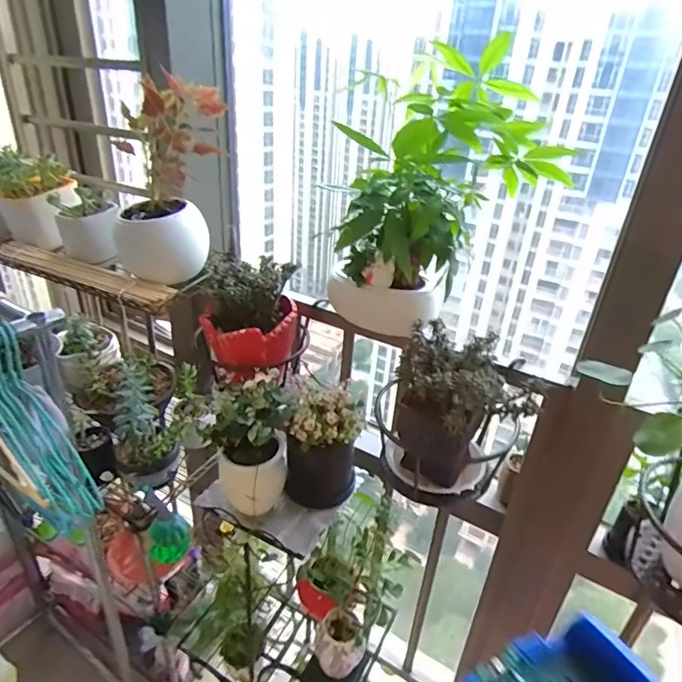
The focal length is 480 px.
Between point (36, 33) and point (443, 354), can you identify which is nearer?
point (443, 354)

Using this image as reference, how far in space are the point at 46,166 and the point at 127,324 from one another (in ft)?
1.54

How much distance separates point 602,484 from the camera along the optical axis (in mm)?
753

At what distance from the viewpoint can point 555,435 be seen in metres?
0.79

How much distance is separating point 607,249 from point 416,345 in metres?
0.38

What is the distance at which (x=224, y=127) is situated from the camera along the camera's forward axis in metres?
1.05

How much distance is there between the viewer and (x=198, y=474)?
3.578 feet

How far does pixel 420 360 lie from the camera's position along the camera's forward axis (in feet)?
2.15

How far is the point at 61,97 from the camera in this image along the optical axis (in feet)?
3.95

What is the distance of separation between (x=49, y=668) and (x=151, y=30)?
1716mm

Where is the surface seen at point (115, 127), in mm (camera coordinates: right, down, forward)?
(-590, -557, 1246)

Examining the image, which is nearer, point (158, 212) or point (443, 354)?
point (443, 354)

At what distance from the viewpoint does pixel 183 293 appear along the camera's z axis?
90.8cm

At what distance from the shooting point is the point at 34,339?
728mm

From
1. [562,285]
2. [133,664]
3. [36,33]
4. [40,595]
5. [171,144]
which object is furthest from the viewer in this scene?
[40,595]

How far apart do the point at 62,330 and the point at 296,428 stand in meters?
0.90

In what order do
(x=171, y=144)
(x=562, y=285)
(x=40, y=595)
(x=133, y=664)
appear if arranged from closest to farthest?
(x=562, y=285), (x=171, y=144), (x=133, y=664), (x=40, y=595)

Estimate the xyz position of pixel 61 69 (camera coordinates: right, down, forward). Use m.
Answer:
(-0.691, -0.672, 1.180)

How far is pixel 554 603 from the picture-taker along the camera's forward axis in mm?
925

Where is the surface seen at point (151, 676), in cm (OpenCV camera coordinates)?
(-52.1, 92.0, 130.7)

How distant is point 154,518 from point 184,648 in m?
0.48

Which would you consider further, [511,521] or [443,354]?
[511,521]

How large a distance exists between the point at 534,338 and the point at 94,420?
99.1cm
